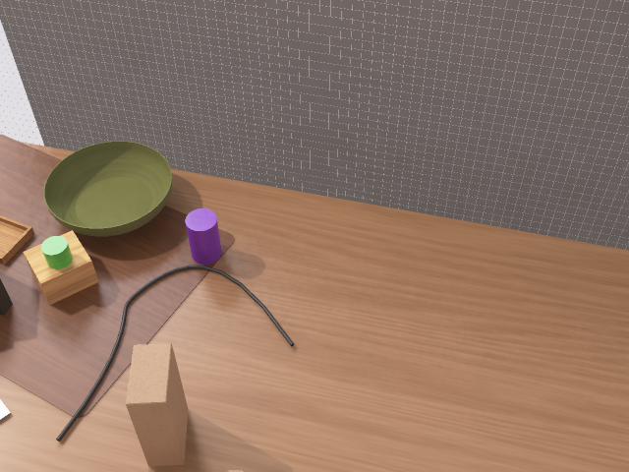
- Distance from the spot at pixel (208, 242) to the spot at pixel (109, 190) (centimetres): 20.3
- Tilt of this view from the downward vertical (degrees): 42
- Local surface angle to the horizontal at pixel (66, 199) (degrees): 34
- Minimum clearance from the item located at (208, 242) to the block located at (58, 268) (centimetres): 12.0
